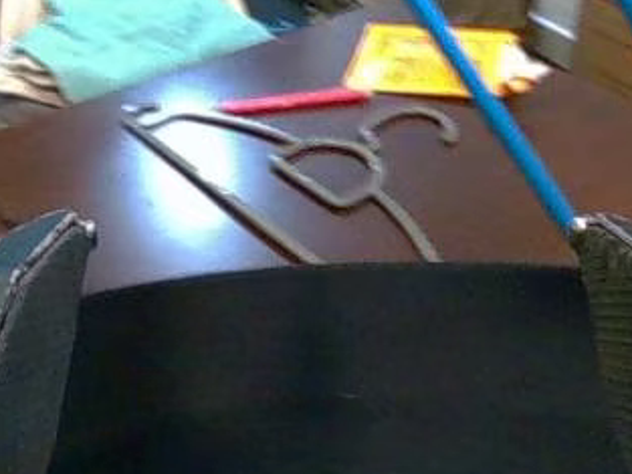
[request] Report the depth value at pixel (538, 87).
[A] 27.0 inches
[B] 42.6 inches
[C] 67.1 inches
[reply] A
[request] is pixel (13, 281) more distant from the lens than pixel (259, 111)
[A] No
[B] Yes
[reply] A
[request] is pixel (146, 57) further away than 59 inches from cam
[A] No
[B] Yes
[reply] A
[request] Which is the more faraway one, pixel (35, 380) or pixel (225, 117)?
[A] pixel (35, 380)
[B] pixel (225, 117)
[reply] B
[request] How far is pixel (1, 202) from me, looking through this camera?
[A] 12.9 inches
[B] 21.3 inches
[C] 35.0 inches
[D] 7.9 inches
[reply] B
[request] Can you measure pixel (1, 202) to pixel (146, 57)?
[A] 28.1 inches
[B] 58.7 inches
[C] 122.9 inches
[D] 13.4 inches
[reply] D
